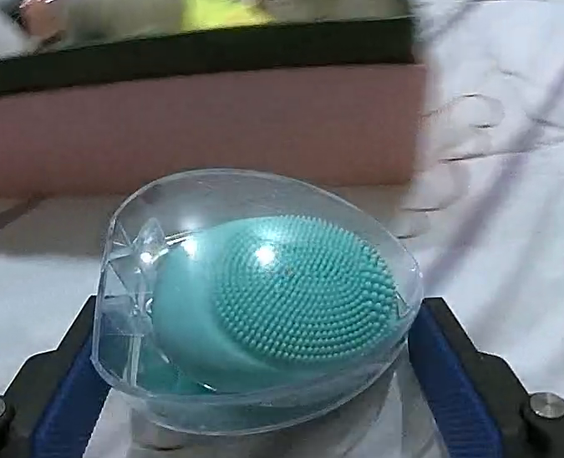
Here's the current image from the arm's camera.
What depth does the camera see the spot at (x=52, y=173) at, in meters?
Roughly 0.162 meters.
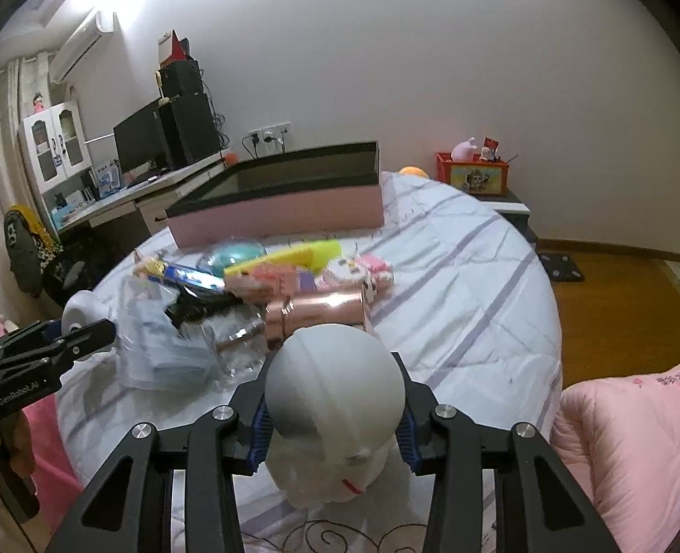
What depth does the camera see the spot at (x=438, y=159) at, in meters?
Roughly 1.204 meters.
